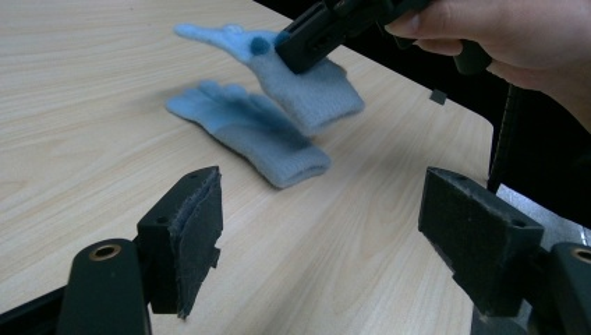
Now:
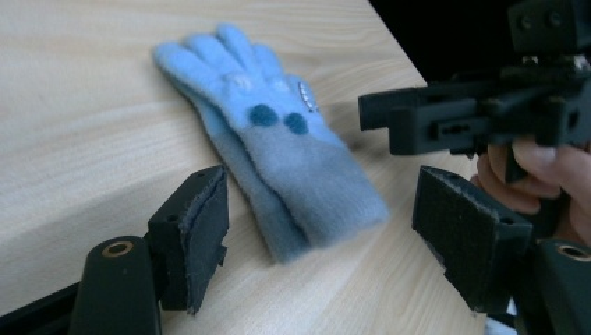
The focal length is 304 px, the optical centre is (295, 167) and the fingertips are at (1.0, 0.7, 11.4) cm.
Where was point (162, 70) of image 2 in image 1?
[173, 113]
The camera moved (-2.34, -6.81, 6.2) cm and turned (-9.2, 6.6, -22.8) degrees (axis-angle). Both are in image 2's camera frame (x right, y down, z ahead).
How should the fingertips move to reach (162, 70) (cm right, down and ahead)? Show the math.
Same point in image 1: (173, 113)
Lens distortion: small
With the camera's turn undone = (173, 113) rotated by (9.2, -6.6, 22.8) degrees = (167, 1)
Disparity in y = 1 - 70 = -69 px
Pixels from centre = 1 - 167 = -166 px
Depth = (focal length * move down - pixels from centre * move ahead) / disparity = (304 * (-6.81) - (-166) * 6.2) / (-69) = (-2070.24 - (-1029.2)) / (-69) = -1041.04 / (-69) = 15.1 cm
Right of the camera = (x - centre x) * depth / focal length = (162 - 295) * 15.1 / 304 = -6.6 cm
Down from the camera = (y - centre y) * depth / focal length = (70 - 167) * 15.1 / 304 = -4.8 cm
From the fingertips = (right, down, depth) - fingertips = (-6.6, -4.8, 15.1) - (1.0, 0.7, 11.4) = (-7.6, -5.5, 3.7) cm
Between the fingers? no
